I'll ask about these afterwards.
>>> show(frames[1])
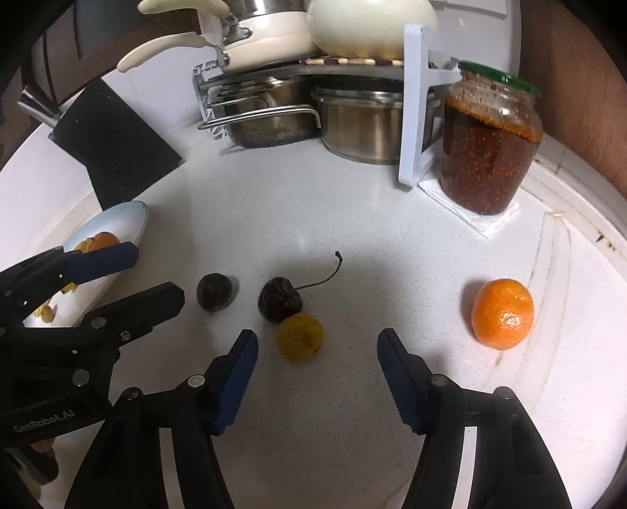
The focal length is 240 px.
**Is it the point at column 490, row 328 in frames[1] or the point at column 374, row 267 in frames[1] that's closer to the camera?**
point at column 490, row 328 in frames[1]

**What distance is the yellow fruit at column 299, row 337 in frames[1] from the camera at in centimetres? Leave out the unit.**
12.7

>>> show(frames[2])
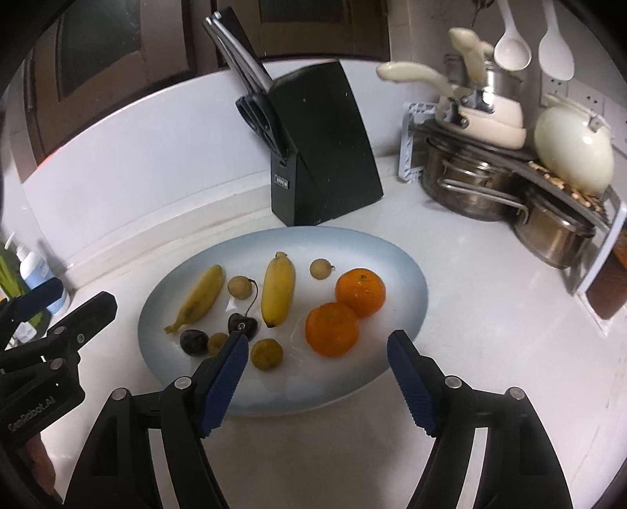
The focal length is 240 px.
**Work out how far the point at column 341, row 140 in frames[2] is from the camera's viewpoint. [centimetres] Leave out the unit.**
28.4

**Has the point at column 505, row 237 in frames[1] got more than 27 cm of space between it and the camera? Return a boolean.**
false

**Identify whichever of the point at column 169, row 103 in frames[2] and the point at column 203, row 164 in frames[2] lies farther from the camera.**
point at column 203, row 164 in frames[2]

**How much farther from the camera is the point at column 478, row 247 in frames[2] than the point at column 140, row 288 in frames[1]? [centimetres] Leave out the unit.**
11.0

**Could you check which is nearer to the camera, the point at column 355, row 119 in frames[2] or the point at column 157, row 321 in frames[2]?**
point at column 157, row 321 in frames[2]

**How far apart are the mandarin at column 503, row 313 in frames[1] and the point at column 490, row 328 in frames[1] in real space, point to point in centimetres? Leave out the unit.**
1.2

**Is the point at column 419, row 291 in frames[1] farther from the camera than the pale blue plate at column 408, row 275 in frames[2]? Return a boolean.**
false

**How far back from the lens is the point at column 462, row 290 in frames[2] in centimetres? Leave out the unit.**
24.6

